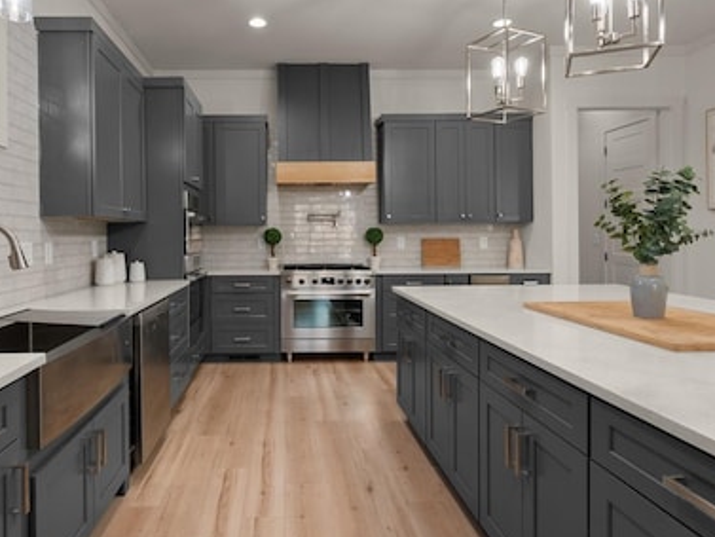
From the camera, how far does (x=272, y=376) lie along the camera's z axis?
466 cm

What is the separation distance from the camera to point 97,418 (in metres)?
2.04

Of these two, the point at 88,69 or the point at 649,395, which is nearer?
the point at 649,395

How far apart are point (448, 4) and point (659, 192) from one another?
2588 mm

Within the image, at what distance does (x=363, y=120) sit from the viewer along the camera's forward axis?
5.29 m

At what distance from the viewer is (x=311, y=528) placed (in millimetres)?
2315

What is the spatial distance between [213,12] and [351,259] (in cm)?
279

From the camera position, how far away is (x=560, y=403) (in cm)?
156

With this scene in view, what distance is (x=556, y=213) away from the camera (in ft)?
17.4

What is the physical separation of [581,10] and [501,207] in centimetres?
189

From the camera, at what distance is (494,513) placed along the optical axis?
2.10m

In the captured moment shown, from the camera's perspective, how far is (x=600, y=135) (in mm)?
6618

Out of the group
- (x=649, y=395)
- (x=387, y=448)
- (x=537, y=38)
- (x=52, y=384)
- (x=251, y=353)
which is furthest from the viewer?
(x=251, y=353)

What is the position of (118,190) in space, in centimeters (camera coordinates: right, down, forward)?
(-152, -49, 324)

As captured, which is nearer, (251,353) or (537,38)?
(537,38)

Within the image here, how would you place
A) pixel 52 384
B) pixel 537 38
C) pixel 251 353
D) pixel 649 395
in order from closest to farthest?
pixel 649 395, pixel 52 384, pixel 537 38, pixel 251 353

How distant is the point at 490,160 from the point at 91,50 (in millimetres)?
3952

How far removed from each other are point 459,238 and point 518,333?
4.01 metres

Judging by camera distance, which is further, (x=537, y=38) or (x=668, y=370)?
(x=537, y=38)

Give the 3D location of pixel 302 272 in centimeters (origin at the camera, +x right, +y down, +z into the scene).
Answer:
(-55, 3, 516)

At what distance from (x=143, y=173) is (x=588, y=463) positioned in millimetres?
3492

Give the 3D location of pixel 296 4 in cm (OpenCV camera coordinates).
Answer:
(-46, -197, 390)

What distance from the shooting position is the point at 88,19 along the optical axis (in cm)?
276
